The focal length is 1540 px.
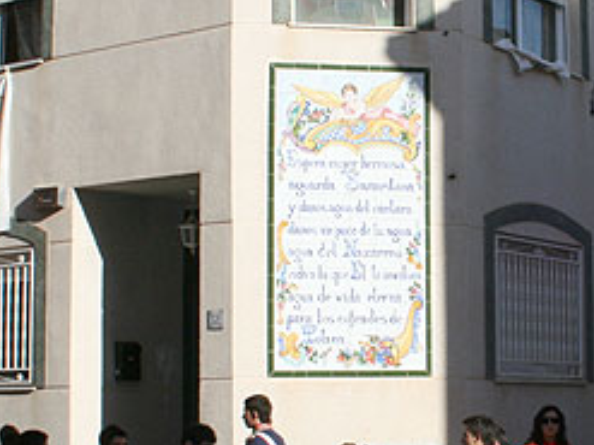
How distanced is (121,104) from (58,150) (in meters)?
0.83

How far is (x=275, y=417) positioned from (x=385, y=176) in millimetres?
2240

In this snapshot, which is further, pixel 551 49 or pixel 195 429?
pixel 551 49

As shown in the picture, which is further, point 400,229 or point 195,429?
point 400,229

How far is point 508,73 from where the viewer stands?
13.9 meters

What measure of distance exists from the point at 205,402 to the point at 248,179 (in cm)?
188

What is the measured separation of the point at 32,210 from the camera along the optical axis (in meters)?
14.2

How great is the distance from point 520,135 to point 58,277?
4.34 m

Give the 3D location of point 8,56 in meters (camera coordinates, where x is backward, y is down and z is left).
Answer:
(-14.90, -1.57, 2.71)

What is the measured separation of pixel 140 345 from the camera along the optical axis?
47.6ft

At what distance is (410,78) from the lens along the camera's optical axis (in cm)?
1333

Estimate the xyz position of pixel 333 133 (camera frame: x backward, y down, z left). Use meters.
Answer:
(-13.10, -0.75, -0.31)

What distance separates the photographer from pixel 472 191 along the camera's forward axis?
13.4 metres

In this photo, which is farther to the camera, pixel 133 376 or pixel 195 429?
pixel 133 376

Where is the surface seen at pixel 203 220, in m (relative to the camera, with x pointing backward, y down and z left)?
(-13.11, -0.02, 0.78)

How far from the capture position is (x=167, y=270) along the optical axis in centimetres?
1480

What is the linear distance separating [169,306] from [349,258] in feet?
8.21

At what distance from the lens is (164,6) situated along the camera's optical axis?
534 inches

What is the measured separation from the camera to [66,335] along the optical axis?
45.3 feet

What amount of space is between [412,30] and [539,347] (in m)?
3.15

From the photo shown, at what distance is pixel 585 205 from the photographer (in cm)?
1492
